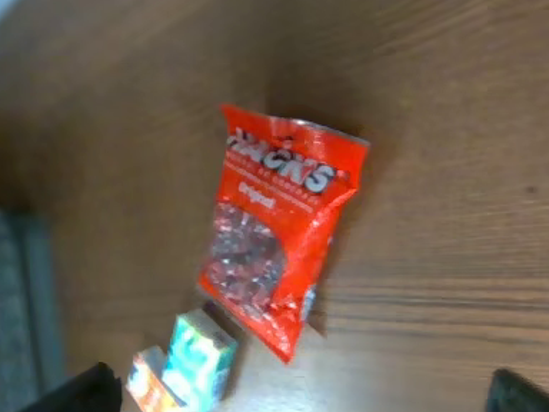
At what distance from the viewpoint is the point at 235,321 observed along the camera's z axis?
0.39m

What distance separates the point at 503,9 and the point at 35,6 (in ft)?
1.81

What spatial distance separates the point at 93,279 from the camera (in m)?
0.55

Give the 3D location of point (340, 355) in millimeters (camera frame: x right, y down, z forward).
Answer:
(48, 106, 324)

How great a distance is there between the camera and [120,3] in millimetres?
464

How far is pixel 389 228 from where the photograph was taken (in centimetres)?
29.2

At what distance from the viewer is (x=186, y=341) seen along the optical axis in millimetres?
398

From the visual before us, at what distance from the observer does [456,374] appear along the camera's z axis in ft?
0.88

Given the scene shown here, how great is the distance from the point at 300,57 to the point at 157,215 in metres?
0.21

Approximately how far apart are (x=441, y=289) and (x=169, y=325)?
0.927 feet

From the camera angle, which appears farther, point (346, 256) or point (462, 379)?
point (346, 256)

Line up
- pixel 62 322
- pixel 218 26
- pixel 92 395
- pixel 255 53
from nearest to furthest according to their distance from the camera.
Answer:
pixel 92 395 < pixel 255 53 < pixel 218 26 < pixel 62 322

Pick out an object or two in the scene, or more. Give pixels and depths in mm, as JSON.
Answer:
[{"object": "bag", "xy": [275, 229], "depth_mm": 311}]

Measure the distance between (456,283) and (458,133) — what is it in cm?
8.7

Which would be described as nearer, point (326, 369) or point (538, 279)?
point (538, 279)

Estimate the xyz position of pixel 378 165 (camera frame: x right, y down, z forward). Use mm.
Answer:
(66, -26, 294)

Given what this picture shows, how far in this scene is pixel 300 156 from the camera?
29.3 cm

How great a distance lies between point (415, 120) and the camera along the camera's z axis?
275 millimetres
